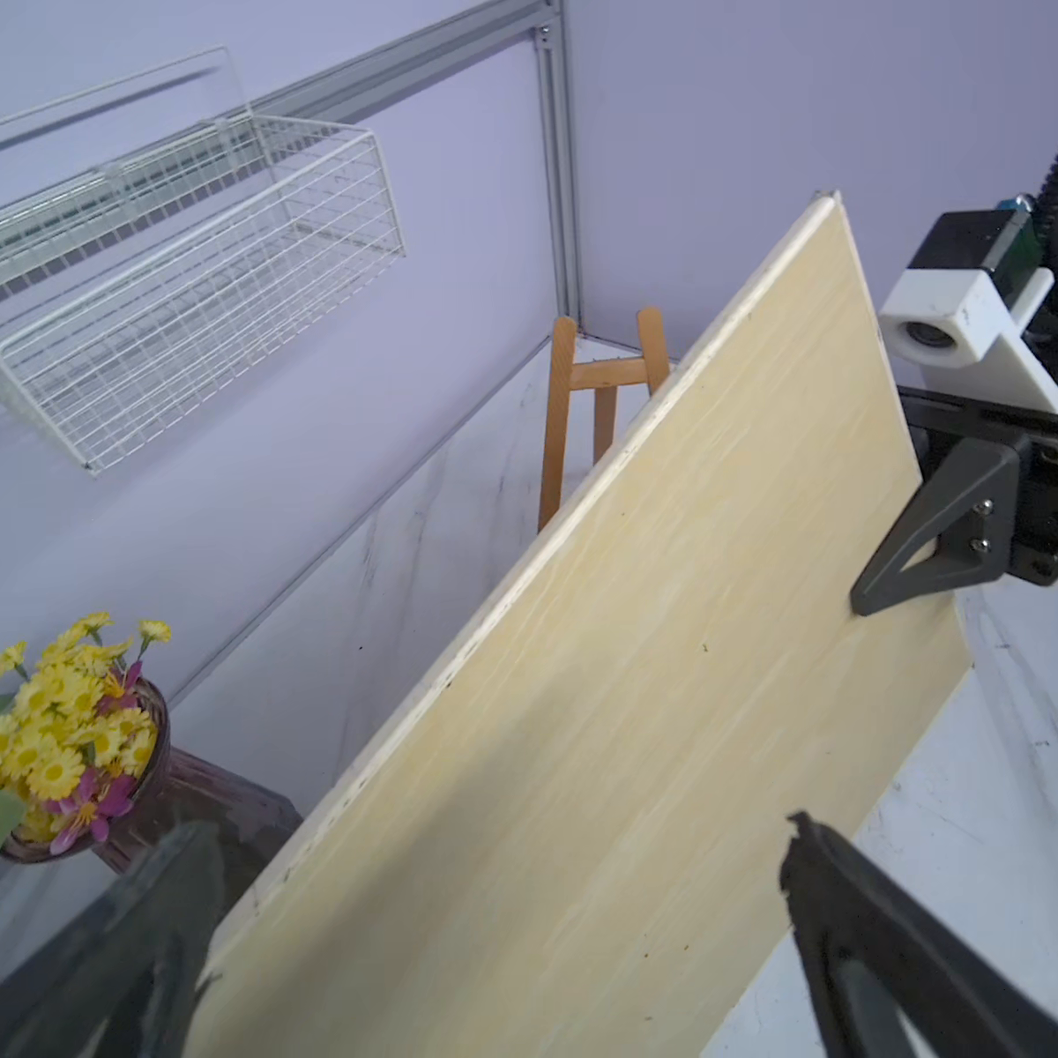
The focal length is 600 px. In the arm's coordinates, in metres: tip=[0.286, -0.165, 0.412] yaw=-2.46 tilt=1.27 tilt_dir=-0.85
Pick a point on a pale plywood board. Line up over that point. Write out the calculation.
Pale plywood board: at (594, 686)
Where the gripper would land: (587, 1039)
Gap right in the picture ~ 0.016 m
Gap up in the picture ~ 0.067 m
Picture right, in the arm's axes = (cos(yaw), sin(yaw)) = (cos(-2.46), sin(-2.46)) = (-0.777, -0.630)
Picture up, in the arm's axes = (-sin(yaw), cos(yaw)) = (0.630, -0.777)
Move = gap right * picture right + gap up * picture up = 0.016 * (-0.777, -0.630) + 0.067 * (0.630, -0.777) = (0.030, -0.062) m
Target = tip + move = (0.286, -0.165) + (0.030, -0.062) = (0.316, -0.227) m
Distance to move = sqrt(0.030**2 + (-0.062)**2) = 0.069 m
Lined up to begin with (within 0.02 m)? 0.069 >= 0.02, so no
